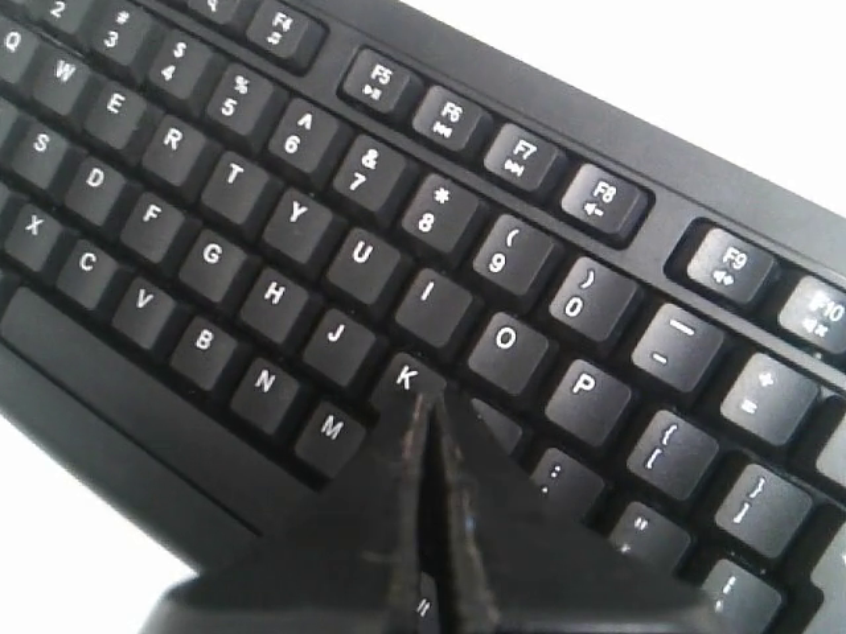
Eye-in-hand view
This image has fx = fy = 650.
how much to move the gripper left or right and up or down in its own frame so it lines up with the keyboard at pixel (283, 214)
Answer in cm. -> 3.4 centimetres to the left; 3.6 centimetres up
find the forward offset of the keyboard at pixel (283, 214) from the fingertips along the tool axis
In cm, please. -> About 5.1 centimetres
